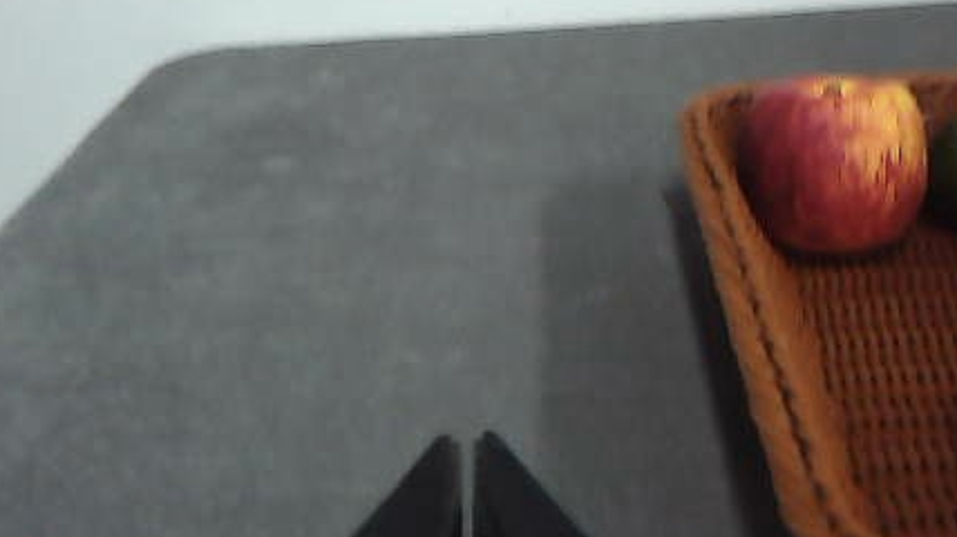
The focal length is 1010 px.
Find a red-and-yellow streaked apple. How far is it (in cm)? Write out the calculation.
Pixel: (832, 146)
Endpoints: (832, 77), (832, 251)
Apparent size = 251 − 77 = 174 px
Actual size ≈ 6.8 cm
Distance = focal length × actual size / apparent size = 1010 × 6.8 / 174 = 39.5 cm
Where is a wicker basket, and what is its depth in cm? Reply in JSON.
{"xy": [866, 354], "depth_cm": 35.9}
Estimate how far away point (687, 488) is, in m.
0.324
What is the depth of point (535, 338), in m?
0.401
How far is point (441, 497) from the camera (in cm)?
10.4
